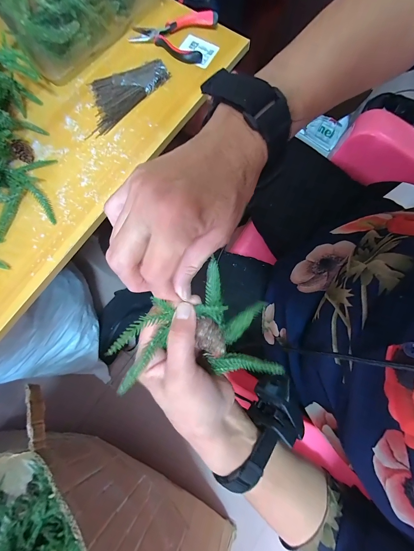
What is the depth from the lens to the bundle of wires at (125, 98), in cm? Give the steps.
Opposite edges: (88, 136), (167, 69)
Physical span parallel to the image plane ~ 15.9 cm
Span in pixels = sqrt((167 - 88)**2 + (136 - 69)**2) = 104 px
Focal length ~ 240 px
Distance from the camera = focal length * physical span / span in pixels = 240 * 15.9 / 104 = 36.7 cm
